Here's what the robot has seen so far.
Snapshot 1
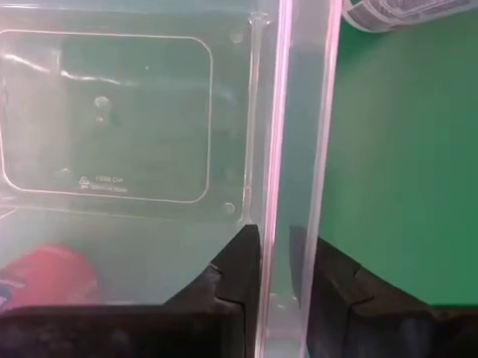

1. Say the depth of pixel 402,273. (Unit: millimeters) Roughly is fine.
about 235 mm
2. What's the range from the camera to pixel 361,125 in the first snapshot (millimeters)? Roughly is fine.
about 217 mm
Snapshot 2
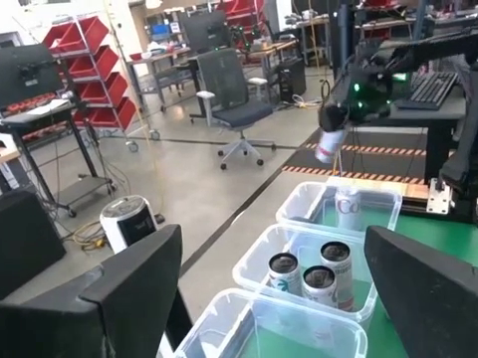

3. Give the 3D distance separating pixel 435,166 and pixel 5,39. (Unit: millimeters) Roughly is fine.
about 5889 mm
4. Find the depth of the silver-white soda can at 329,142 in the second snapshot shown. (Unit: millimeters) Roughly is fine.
about 724 mm
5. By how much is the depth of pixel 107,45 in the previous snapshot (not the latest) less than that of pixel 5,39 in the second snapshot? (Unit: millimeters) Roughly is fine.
4583 mm
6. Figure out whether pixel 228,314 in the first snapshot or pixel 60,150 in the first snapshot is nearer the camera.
pixel 228,314 in the first snapshot
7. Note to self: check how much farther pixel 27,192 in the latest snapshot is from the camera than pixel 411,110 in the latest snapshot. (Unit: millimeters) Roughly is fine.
about 1124 mm
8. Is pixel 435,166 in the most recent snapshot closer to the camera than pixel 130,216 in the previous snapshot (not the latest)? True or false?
false
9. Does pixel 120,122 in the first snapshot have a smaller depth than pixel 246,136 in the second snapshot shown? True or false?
true
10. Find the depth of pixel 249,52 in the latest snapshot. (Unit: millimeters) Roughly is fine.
about 5255 mm
